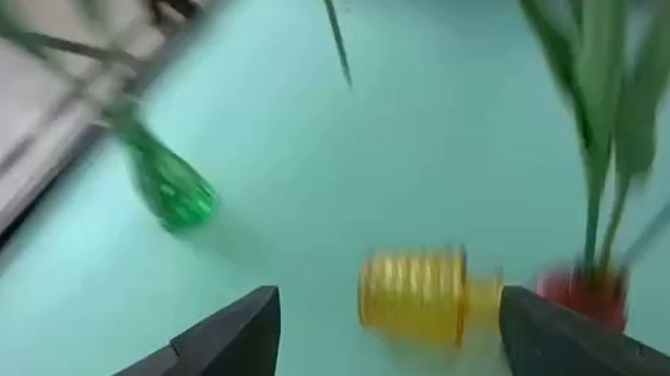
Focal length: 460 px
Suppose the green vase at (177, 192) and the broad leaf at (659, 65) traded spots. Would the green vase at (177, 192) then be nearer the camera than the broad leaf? Yes.
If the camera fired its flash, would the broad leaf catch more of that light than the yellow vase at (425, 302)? Yes.
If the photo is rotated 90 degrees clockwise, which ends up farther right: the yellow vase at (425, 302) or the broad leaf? The broad leaf.
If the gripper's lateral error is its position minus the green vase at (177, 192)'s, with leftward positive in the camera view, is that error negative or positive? Negative.
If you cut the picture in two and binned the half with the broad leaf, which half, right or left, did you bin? Right.
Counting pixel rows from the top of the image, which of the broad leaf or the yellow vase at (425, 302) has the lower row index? The broad leaf.
